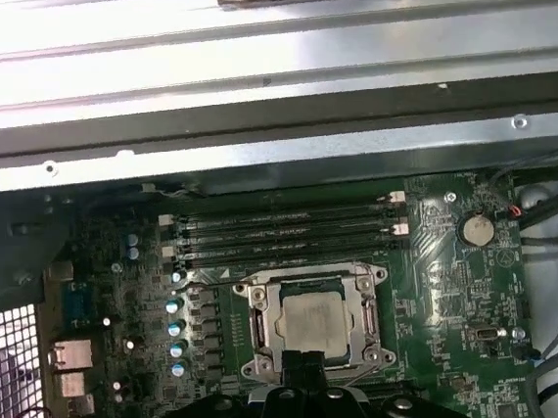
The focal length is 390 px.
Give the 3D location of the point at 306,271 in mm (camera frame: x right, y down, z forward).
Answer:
(18, 42, 257)

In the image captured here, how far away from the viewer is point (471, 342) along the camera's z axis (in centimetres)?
25.5

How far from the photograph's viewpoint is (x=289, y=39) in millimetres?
292

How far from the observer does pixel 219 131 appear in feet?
0.369

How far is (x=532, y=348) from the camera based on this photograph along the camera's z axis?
0.254 metres

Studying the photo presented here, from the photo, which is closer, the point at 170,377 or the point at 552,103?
the point at 552,103

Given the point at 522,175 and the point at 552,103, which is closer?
the point at 552,103

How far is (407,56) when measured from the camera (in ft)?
0.953

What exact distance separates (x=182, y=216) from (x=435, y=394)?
0.205 metres

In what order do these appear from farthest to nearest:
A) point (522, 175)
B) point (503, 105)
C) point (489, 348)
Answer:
point (522, 175) → point (489, 348) → point (503, 105)

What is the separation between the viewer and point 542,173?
0.274 meters

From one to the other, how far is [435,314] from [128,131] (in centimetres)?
22.6

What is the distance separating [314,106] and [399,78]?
8.13 inches

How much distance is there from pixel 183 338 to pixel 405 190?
0.586 feet

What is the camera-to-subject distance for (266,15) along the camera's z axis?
293 millimetres

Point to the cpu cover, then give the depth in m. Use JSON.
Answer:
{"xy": [369, 317], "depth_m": 0.250}

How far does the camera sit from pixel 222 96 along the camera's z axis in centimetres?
29.4

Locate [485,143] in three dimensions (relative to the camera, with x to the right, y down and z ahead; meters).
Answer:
(0.061, -0.019, 0.115)
